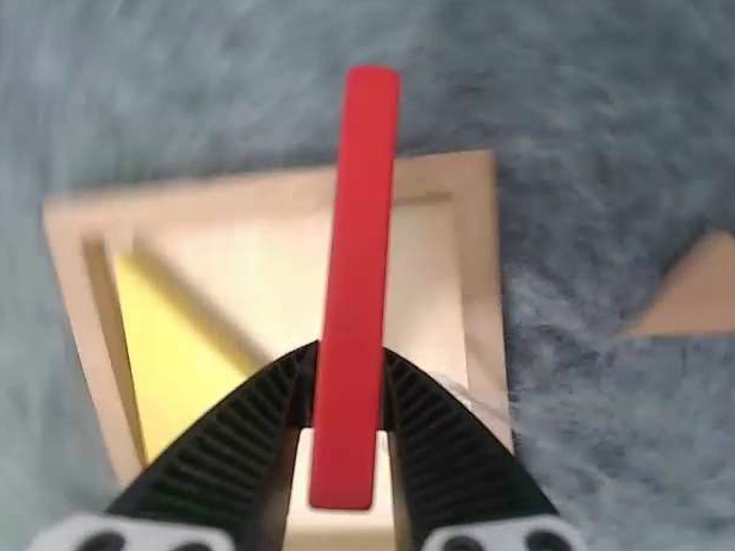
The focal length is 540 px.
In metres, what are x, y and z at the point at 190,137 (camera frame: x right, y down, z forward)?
(-0.050, -0.039, 0.153)

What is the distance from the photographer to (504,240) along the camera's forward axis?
0.143m

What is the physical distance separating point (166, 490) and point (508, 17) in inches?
4.84

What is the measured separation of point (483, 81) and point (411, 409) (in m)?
0.082

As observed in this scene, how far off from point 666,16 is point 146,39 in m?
0.131

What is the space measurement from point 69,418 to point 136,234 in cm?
7.7

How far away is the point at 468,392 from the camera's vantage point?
0.506ft

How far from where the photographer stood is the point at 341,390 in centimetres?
10.3

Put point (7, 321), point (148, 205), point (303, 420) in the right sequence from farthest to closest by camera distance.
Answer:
1. point (7, 321)
2. point (148, 205)
3. point (303, 420)

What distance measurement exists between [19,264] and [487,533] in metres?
0.170

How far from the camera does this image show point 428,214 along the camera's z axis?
141mm

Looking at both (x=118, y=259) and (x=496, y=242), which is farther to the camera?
(x=118, y=259)

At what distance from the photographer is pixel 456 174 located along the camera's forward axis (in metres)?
0.133

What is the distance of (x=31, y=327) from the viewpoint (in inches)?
7.20

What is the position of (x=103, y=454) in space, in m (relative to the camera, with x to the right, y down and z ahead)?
(-0.092, 0.063, 0.191)

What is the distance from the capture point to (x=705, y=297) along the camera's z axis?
13.3cm

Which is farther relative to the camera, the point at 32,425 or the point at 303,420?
the point at 32,425

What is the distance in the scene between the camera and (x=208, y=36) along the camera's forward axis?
14.5 centimetres

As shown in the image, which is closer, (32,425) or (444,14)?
(444,14)

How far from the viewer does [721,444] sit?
146mm

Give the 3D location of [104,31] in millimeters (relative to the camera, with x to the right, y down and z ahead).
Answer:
(-73, -68, 150)

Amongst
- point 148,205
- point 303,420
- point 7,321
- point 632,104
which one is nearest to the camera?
point 303,420

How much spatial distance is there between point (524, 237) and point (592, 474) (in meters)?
0.071
